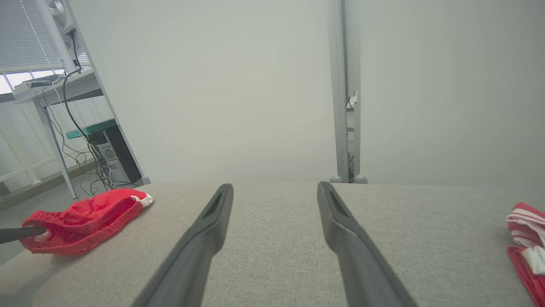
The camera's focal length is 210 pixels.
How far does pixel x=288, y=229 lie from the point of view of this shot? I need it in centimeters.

29.4 cm.

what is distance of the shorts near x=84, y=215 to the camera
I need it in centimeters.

38.5 cm.

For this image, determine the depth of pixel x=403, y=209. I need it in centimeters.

29.0 cm.

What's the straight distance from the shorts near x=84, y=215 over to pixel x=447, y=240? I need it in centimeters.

57.3 cm.

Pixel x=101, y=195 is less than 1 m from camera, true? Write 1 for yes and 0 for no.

1

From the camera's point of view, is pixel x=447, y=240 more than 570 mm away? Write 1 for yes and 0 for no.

0

